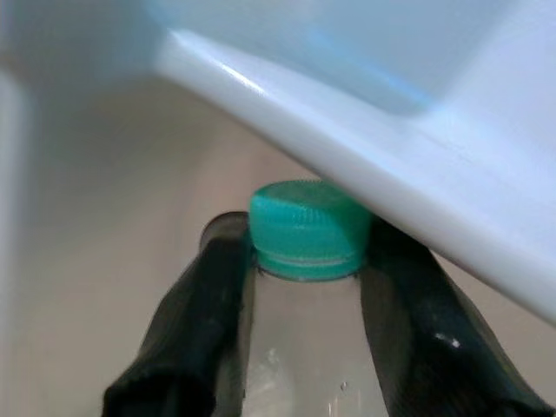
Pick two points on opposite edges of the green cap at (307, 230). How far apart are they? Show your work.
Actual size ≈ 2.6 cm
Edges: (249, 230), (368, 230)
Size in the image = 368 - 249 = 119 px
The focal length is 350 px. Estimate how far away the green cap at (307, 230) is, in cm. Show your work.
Distance from the camera = focal length * actual size / size in the image = 350 * 2.6 / 119 = 7.6 cm
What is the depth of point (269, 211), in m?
0.073
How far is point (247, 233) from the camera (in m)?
0.077
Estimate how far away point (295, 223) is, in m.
0.072
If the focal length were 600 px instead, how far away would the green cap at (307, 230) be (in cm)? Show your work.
Distance from the camera = focal length * actual size / size in the image = 600 * 2.6 / 119 = 13.1 cm
